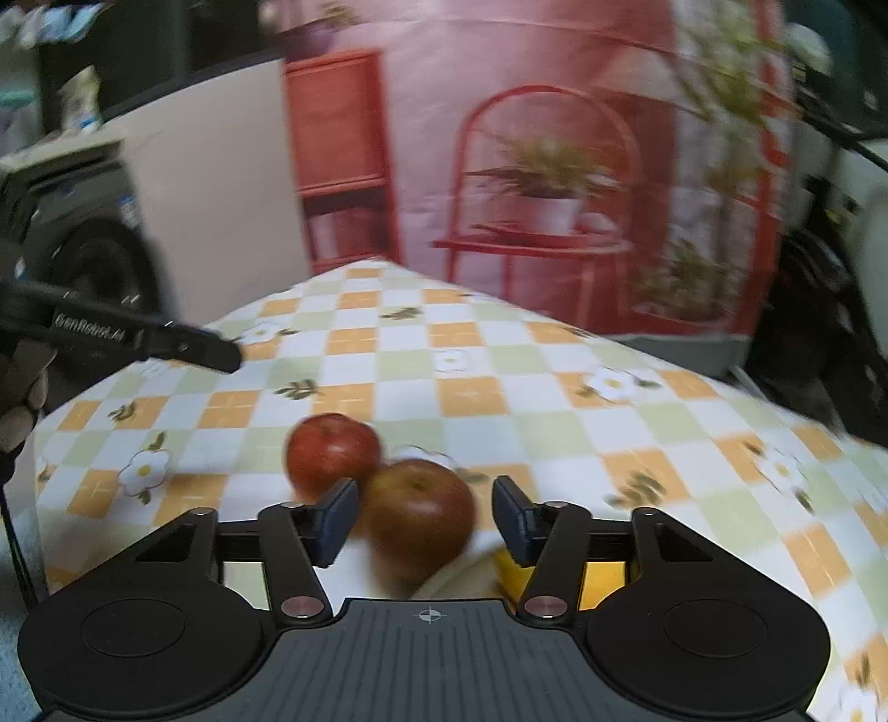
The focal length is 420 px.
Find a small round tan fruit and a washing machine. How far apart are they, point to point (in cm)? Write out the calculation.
Small round tan fruit: at (417, 517), depth ≈ 18.9 cm
Washing machine: at (94, 244), depth ≈ 82.1 cm
Offset across the image ≈ 102.8 cm
Depth offset = 82.1 - 18.9 = 63.2 cm
Distance = √(offset across the image² + depth offset²) = √(102.8² + 63.2²) = 120.7 cm
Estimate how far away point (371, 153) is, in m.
0.735
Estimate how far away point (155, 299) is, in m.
1.078
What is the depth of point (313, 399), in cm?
36.0
